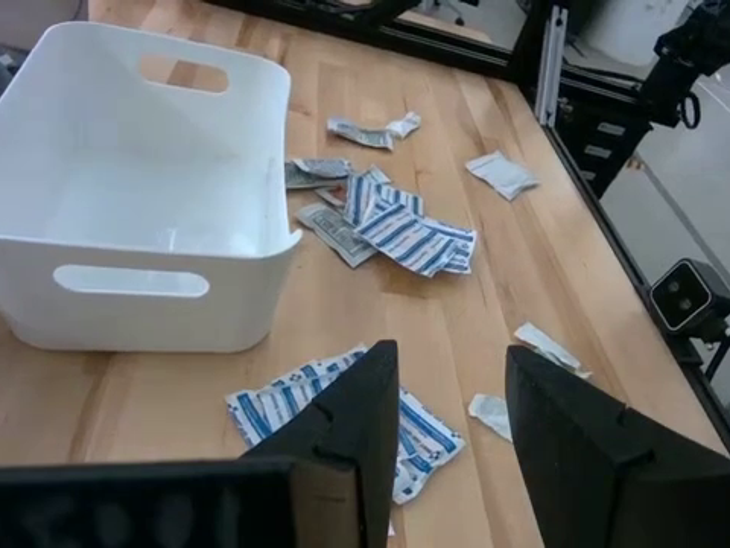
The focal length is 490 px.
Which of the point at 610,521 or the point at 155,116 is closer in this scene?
the point at 610,521

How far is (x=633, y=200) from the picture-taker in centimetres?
217.1

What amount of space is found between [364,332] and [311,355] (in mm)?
37

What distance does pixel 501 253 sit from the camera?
391 mm

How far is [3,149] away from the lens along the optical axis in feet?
0.80

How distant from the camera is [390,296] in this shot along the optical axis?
33.0cm

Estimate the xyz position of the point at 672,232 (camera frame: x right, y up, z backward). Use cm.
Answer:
(136.9, 18.7, -205.6)

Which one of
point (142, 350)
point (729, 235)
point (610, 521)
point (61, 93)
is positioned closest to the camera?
point (610, 521)

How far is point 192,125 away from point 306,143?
10.1cm

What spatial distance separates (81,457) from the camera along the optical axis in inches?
8.71

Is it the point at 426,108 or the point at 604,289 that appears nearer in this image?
the point at 604,289

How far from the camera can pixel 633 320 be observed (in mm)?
372

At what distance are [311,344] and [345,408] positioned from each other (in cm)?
21.7

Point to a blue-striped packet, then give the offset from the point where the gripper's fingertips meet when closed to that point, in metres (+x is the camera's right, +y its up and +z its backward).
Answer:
(282, 404), offset (-0.062, -0.046, -0.147)

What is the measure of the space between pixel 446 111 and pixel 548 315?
294mm

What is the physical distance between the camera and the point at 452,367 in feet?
0.98

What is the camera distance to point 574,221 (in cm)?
45.4

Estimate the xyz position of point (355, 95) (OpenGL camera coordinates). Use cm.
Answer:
(-0.9, 18.7, -52.0)
